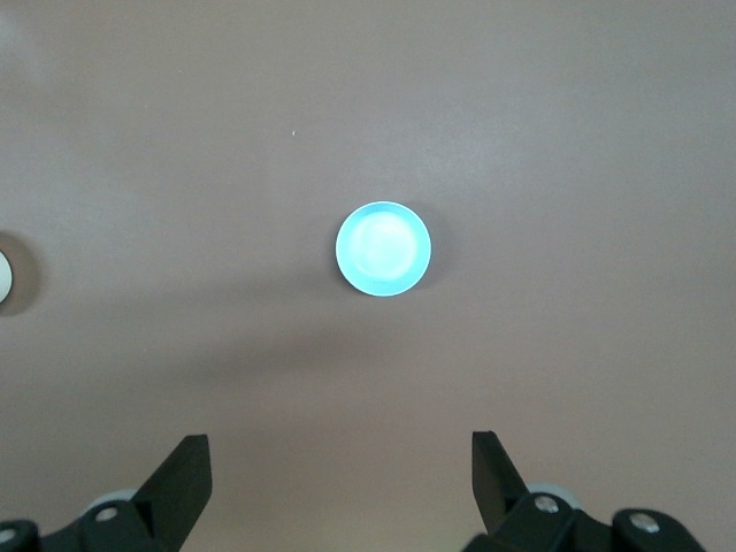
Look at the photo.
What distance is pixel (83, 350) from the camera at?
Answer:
Pixel (83, 350) sits about 25.2 in away.
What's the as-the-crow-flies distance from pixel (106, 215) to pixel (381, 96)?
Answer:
That's roughly 16.1 in.
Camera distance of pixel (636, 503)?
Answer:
Pixel (636, 503) sits about 25.9 in away.
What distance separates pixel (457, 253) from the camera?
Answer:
Looks like 23.9 in.
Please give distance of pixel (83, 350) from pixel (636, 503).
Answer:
Estimated: 33.3 in.
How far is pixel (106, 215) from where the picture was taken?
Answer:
24.0 in from the camera.
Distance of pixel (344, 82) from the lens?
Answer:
Looks like 22.6 in.
